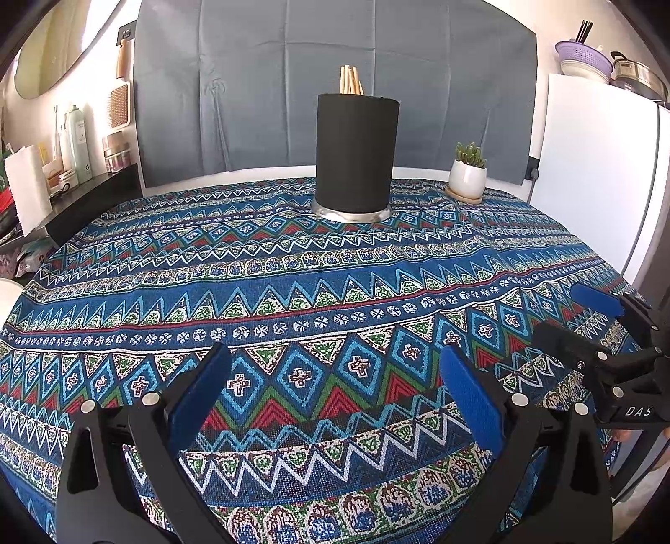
Input: Tell me how far into the scene point <189, 362> sits, measured from the camera.
(A) 100.1 cm (B) 52.4 cm (C) 14.3 cm (D) 27.4 cm
Output: (C) 14.3 cm
Input: From where the camera stands, is point <511, 233> or point <279, 491> closer?
(A) point <511, 233> (B) point <279, 491>
Output: (B) point <279, 491>
Input: Note to self: check how much farther point <449, 285> is from the camera than point <344, 388>.
(A) 21.9 cm (B) 13.6 cm (C) 8.4 cm (D) 5.2 cm
Output: (C) 8.4 cm
Input: Please tell me the depth of point <442, 132> as seen from the camera.
(A) 99.3 cm (B) 56.8 cm
Output: (B) 56.8 cm
